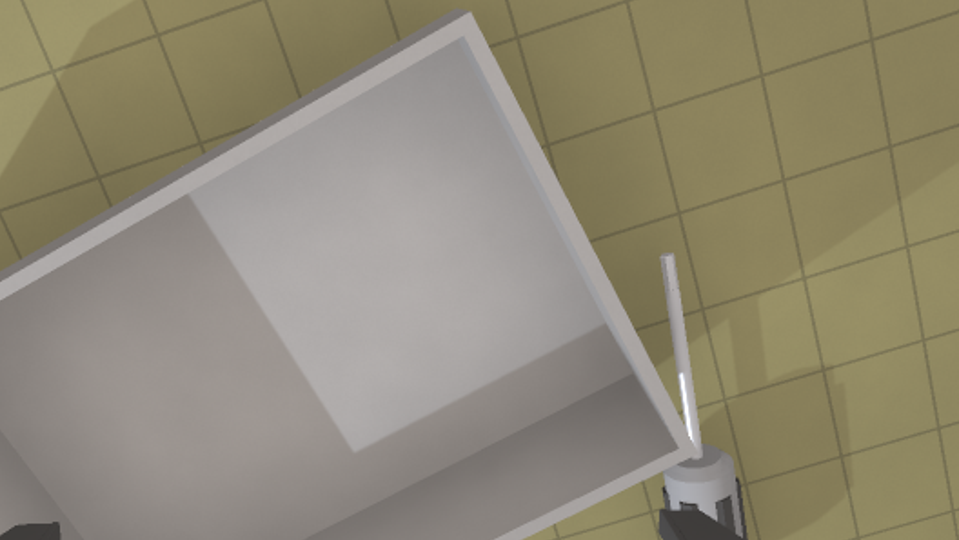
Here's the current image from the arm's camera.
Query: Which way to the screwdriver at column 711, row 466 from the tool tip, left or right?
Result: right
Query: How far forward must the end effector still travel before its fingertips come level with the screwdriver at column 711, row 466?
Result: 0.104m
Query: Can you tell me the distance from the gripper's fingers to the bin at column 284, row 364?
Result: 0.124m
